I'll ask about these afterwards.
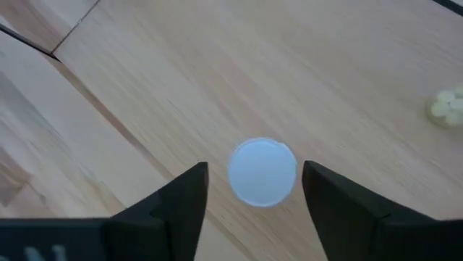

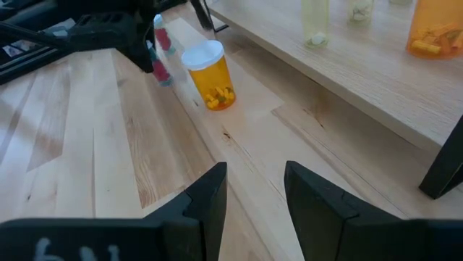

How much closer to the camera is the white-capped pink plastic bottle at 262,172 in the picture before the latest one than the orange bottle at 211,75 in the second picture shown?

0.154 m.

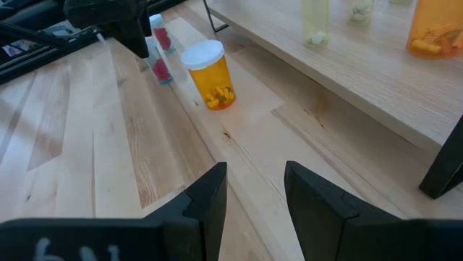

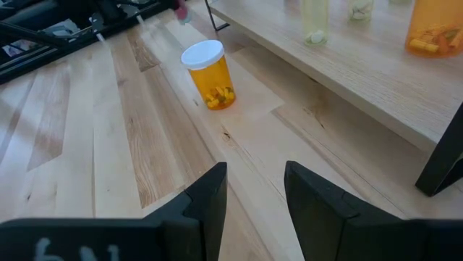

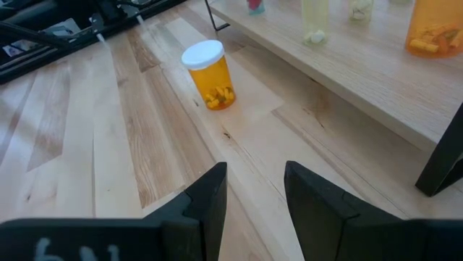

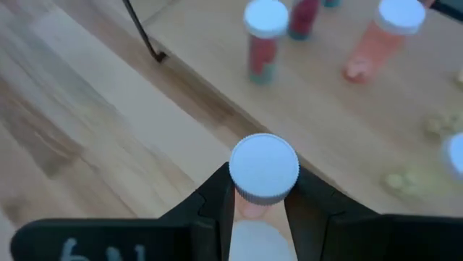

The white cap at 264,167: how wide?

About 0.027 m.

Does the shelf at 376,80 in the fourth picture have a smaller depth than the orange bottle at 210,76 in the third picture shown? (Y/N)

Y.

